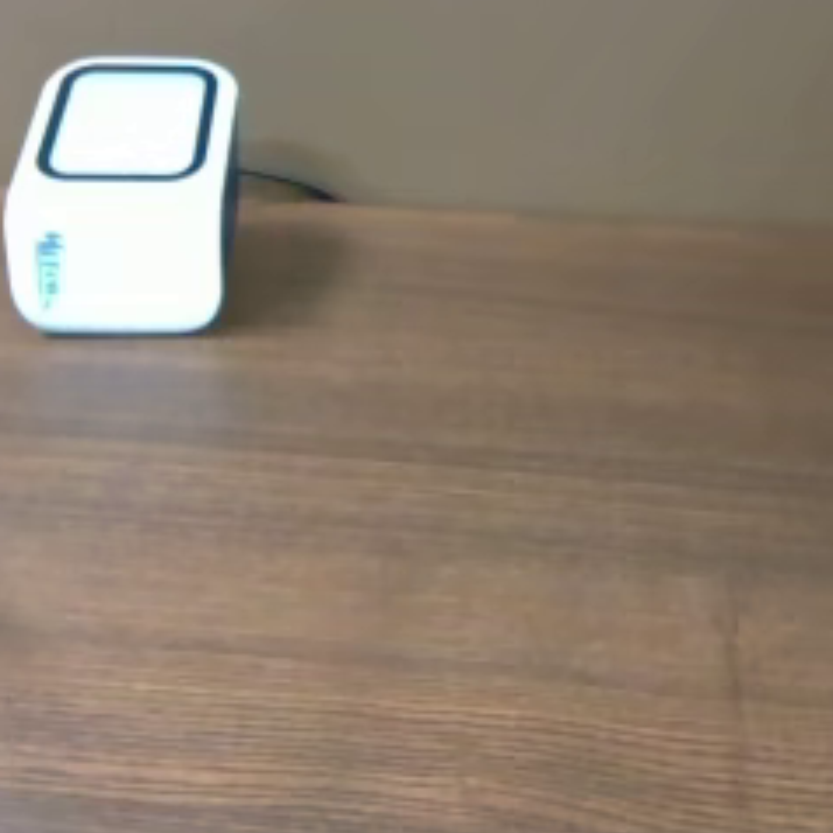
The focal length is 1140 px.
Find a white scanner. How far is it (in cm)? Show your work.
Position in the image: (120, 187)
Opposite edges: (8, 194), (236, 194)
Size in pixels = 236 − 8 = 228 px
Physical size ≈ 9.4 cm
Depth = focal length × physical size ÷ size in pixels = 1140 × 9.4 ÷ 228 = 47.0 cm
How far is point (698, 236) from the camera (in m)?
0.613
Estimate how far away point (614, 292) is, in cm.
55.0
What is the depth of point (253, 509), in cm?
39.4
